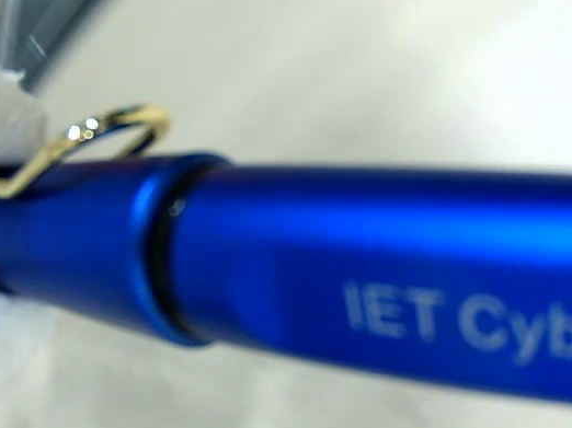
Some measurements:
Question: the depth at the spot at <476, 137>?
Answer: 0.072 meters

Question: Straight-line distance, the spot at <70, 322> to the spot at <11, 424>?
Answer: 0.030 meters

Question: Pick the nearer of the spot at <331, 112> and the spot at <11, 424>.
Answer: the spot at <331, 112>

Question: How far back from the lens is the spot at <402, 419>?
Answer: 0.067 meters

Question: Could you estimate how far the spot at <70, 322> is from the camera?
Answer: 0.111 meters

Question: Depth estimate for the spot at <75, 111>, please.
Answer: 0.139 meters

Question: Estimate how far from the lens the spot at <160, 45> is.
Answer: 0.121 meters

Question: Please estimate how far the spot at <160, 45> lies from the spot at <402, 419>.
Answer: 0.086 meters

